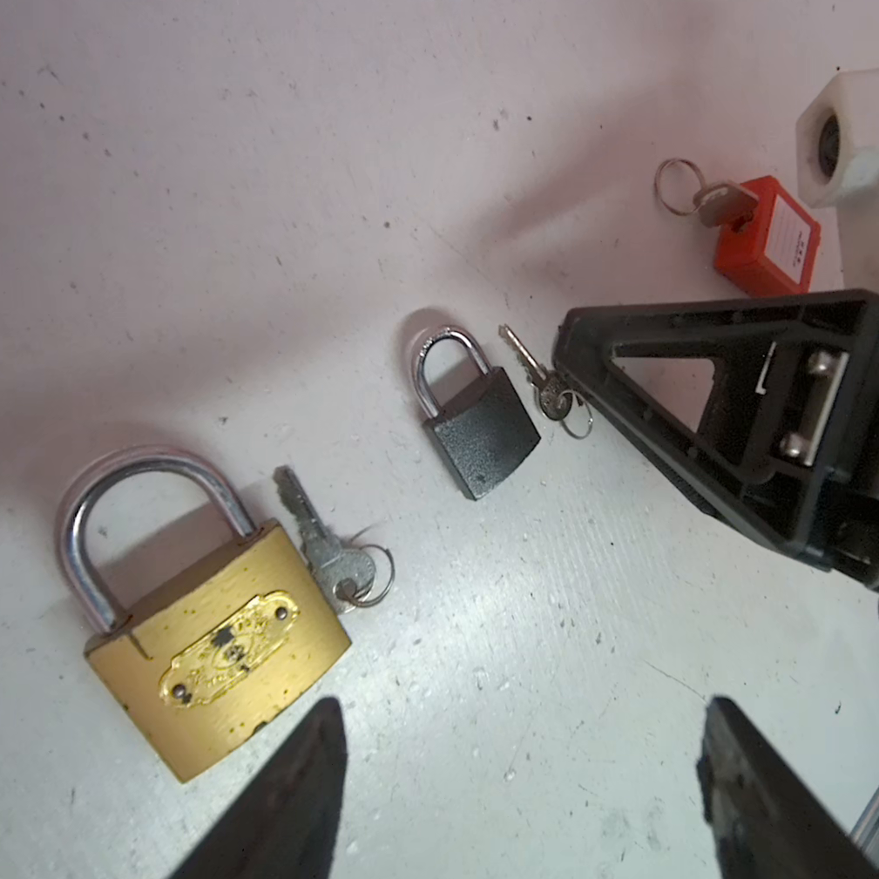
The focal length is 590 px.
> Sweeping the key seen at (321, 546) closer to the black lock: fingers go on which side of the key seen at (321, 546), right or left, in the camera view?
left
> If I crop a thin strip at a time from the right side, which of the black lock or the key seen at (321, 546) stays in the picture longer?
the key
